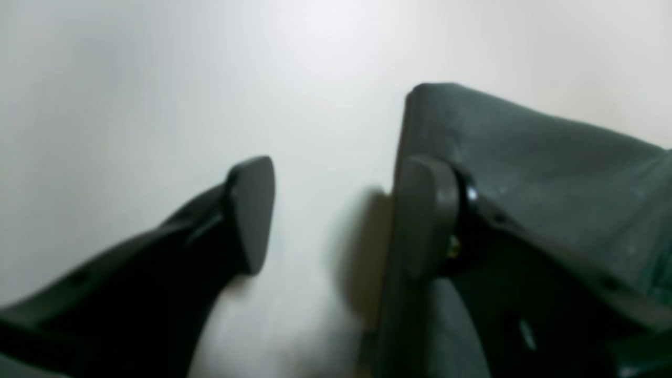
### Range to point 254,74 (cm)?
11.4

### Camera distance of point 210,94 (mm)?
111

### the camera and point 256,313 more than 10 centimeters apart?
Yep.

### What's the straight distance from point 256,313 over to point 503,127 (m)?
0.143

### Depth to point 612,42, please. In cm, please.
15.3

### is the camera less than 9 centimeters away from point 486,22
Nope.

